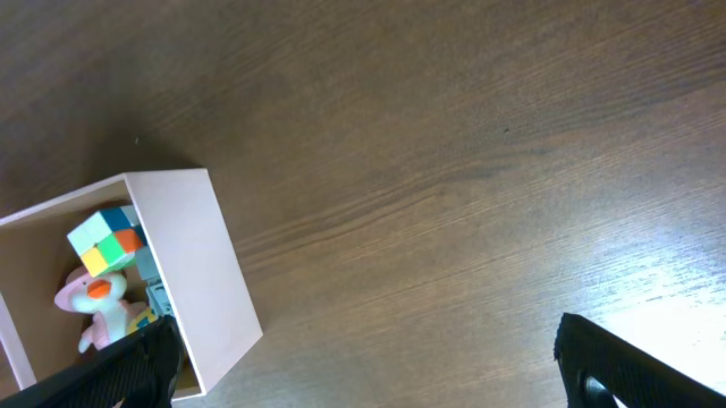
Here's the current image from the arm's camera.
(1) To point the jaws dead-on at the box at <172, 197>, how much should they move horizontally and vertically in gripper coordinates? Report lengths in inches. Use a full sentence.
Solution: The sideways and vertical offset from the gripper's axis to the box at <172, 197> is 6.8 inches left and 2.5 inches down.
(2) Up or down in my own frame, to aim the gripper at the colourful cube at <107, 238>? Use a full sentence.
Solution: In the gripper frame, pointing straight at the colourful cube at <107, 238> requires the gripper to move down.
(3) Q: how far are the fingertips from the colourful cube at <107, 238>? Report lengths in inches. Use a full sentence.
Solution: The separation between the fingertips and the colourful cube at <107, 238> measures 13.9 inches.
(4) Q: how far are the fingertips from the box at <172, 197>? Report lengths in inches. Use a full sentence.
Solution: The separation between the fingertips and the box at <172, 197> measures 11.7 inches.
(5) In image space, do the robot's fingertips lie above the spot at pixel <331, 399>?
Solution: Yes.
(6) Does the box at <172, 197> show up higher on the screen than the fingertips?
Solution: Yes.
